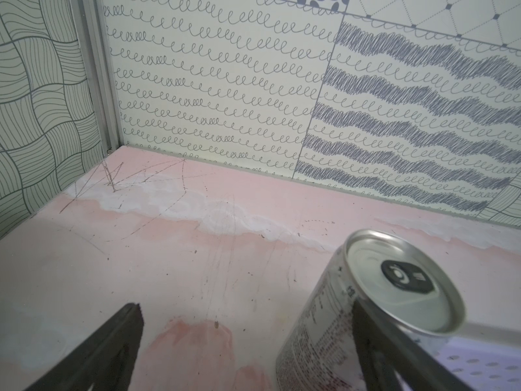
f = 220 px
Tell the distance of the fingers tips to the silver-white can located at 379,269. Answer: 0.069 meters
